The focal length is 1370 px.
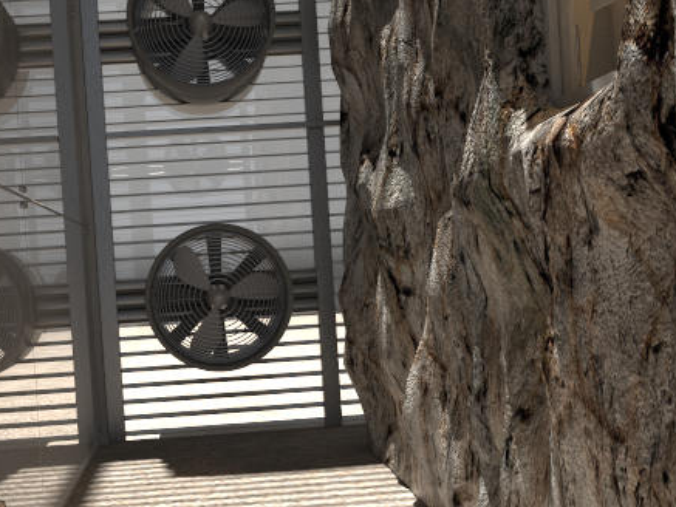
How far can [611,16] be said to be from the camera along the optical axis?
22.2 feet

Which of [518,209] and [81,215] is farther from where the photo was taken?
[81,215]

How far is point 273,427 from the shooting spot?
16.3 m

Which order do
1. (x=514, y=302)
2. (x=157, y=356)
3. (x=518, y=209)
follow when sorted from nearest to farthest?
(x=518, y=209), (x=514, y=302), (x=157, y=356)

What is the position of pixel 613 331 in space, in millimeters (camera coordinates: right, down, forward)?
(1085, 309, 5446)

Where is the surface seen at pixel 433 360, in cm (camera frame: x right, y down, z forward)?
(67, 75, 960)

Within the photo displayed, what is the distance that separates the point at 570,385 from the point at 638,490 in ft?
2.29

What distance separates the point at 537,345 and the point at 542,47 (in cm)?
153

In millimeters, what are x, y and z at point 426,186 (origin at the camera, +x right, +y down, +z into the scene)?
(627, -478, 9843)

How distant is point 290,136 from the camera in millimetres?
16353

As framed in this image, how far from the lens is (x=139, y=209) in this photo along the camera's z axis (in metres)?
16.0

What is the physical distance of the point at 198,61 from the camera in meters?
15.1

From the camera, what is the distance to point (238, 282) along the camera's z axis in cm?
1532

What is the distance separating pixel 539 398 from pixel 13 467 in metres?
3.33

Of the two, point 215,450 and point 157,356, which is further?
point 157,356

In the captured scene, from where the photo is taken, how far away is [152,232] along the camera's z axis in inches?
636

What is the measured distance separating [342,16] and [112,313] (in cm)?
489

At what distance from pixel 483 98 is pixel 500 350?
1619mm

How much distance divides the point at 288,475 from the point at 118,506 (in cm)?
182

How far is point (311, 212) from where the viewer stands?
1633 centimetres

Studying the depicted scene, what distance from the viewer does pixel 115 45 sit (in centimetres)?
1603

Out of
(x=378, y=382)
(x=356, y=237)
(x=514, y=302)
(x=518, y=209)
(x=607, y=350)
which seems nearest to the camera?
(x=607, y=350)
